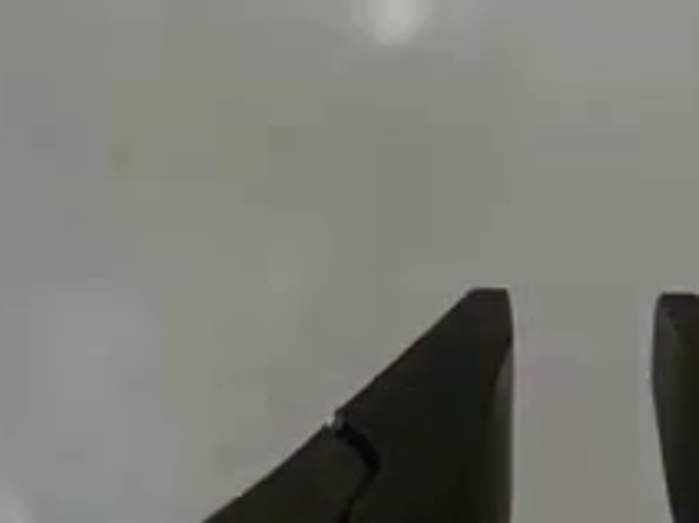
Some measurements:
Q1. What depth would a depth sensor at the camera report for the spot at 468,223?
a: 0.21 metres
b: 0.40 metres
A1. a

Q2. What is the distance between the camera and the spot at 631,494?
a: 0.33 metres
b: 0.48 metres
c: 0.23 metres
A2. c

Q3. Compute the depth of the spot at 200,339 in camera coordinates.
a: 0.05 metres
b: 0.21 metres
c: 0.02 metres
d: 0.10 metres
A3. b

Q4. How much distance separates the camera from the spot at 296,382?
a: 0.22 metres
b: 0.15 metres
c: 0.10 metres
A4. a

Q5. distance from camera to the spot at 472,233?
a: 0.47 metres
b: 0.21 metres
c: 0.32 metres
A5. b

Q6. Depth of the spot at 289,306 from the viewer?
a: 0.21 metres
b: 0.06 metres
c: 0.40 metres
d: 0.11 metres
A6. a

Q7. I need to know if the spot at 71,183 is closer than 0.12 metres to the camera.
a: No
b: Yes
A7. a

